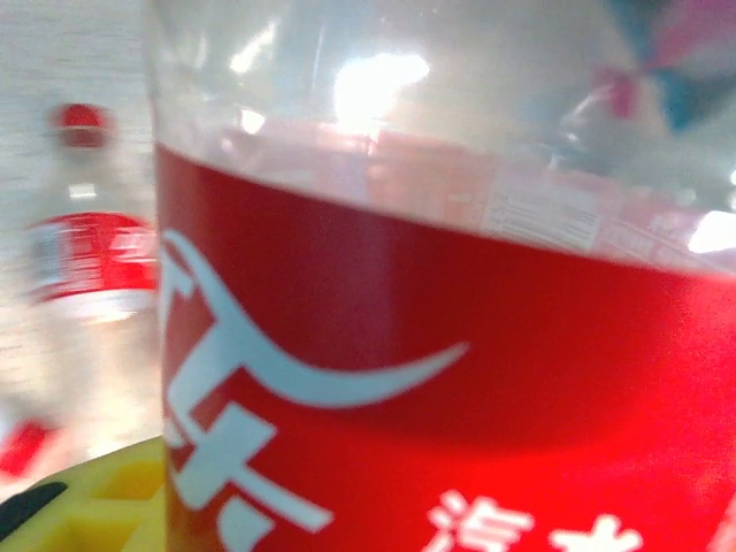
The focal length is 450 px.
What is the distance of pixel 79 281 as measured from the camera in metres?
0.233

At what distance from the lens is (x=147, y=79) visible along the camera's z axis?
34.0cm

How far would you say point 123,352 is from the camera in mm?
285

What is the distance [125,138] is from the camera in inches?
12.69

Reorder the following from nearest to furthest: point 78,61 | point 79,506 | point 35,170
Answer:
point 79,506
point 35,170
point 78,61

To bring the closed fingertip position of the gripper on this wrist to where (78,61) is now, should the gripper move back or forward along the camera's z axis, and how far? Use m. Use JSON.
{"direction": "forward", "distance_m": 0.231}

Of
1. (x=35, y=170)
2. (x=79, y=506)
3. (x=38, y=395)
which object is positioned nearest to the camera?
(x=79, y=506)

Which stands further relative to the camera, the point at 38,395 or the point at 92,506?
the point at 38,395

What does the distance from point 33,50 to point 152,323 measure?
0.215 meters

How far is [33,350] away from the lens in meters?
0.267

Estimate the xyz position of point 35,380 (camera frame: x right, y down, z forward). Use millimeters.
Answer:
(-198, 62, 264)

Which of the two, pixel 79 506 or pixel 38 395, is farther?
pixel 38 395

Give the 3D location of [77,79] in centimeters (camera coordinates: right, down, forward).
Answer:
(-21.0, -14.1, 32.0)

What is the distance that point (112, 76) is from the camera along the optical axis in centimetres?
33.1

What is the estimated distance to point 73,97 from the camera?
316 millimetres

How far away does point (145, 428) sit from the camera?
0.913ft

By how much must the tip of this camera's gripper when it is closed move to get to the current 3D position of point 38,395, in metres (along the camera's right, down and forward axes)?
(-0.197, 0.037, 0.169)

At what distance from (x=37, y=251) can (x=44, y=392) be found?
0.292 ft

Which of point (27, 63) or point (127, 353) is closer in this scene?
point (127, 353)

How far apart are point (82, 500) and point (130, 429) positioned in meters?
0.250

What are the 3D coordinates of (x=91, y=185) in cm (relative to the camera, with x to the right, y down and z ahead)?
(-19.0, -6.2, 30.5)

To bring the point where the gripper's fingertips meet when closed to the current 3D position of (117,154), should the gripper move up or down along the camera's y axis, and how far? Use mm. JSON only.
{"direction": "up", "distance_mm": 120}

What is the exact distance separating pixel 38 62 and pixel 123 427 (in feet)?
0.856

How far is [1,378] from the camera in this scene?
0.847ft

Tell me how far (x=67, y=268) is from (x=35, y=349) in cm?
7.3

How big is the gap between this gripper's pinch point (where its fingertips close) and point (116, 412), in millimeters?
245

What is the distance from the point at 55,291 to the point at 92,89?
175mm
